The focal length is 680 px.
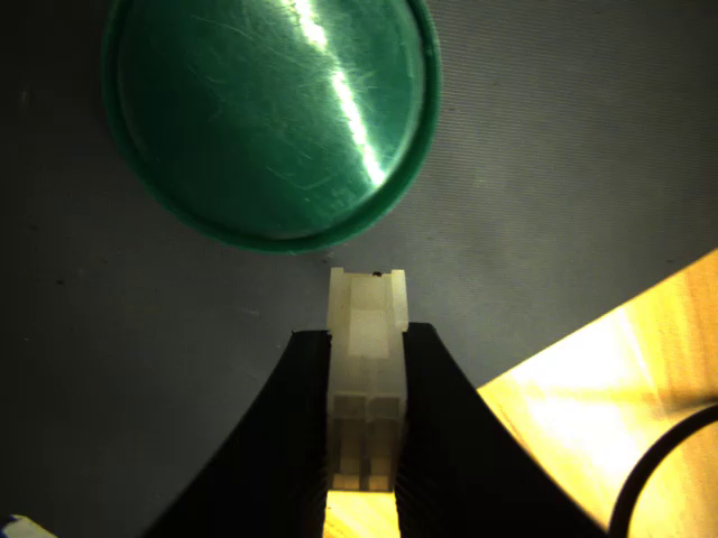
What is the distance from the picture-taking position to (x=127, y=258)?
206 mm

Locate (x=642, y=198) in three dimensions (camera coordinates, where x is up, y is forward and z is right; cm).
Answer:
(2.5, 24.4, 10.0)

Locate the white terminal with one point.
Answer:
(367, 349)

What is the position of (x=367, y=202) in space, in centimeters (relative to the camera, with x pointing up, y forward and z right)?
(2.1, 20.7, 0.2)

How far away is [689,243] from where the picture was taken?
256 mm

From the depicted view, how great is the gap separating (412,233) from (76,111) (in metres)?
0.11

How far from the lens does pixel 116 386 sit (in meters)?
0.22

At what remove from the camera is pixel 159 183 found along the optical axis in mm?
194

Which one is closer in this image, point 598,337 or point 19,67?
point 19,67

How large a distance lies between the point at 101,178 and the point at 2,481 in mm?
111

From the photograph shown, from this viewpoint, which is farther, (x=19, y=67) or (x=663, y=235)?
(x=663, y=235)

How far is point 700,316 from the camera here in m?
0.27

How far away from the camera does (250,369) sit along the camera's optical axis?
232mm

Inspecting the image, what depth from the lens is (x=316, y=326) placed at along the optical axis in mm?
231

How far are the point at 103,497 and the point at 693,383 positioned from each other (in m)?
0.23

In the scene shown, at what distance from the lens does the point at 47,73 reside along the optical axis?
17.9 centimetres

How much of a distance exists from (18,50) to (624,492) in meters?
0.28

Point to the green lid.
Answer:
(270, 112)
